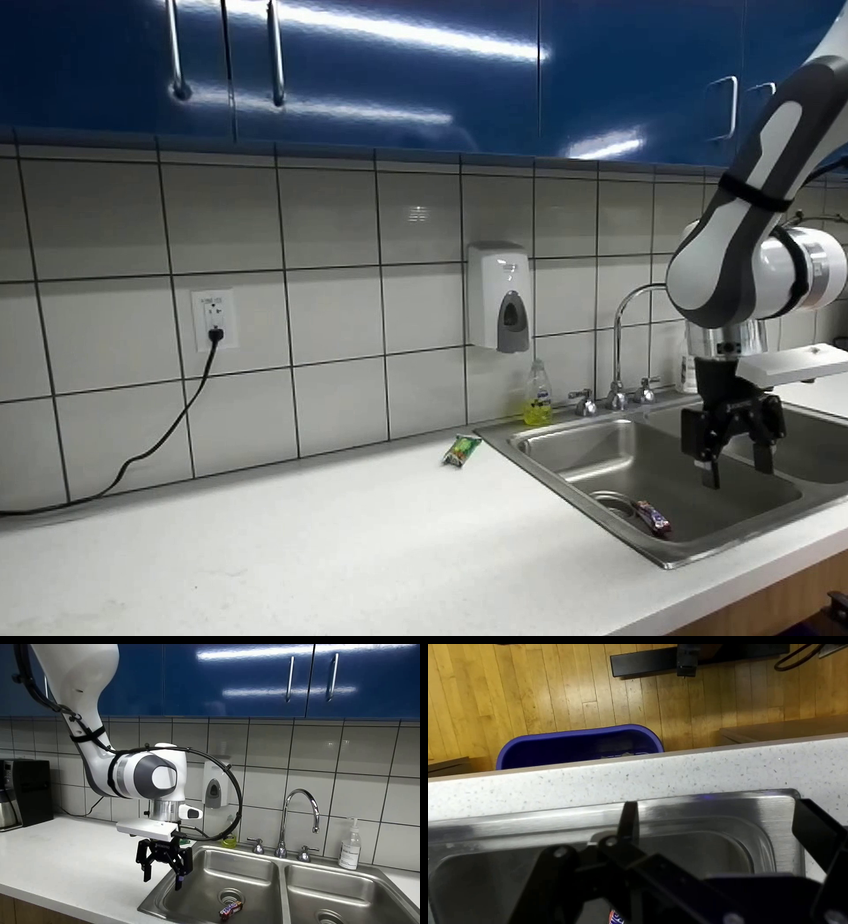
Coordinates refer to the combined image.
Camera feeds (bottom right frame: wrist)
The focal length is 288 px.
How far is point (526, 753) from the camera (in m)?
0.687
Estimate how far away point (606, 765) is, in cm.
27.6
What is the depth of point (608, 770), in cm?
27.7
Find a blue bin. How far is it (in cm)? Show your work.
Pixel: (580, 734)
Opposite edges: (499, 754), (658, 737)
Size in the image = √((658 − 499)² + (754 − 737)²) = 160 px
Actual size ≈ 36.0 cm
Depth = focal length × actual size ÷ size in the image = 288 × 36.0 ÷ 160 = 64.8 cm
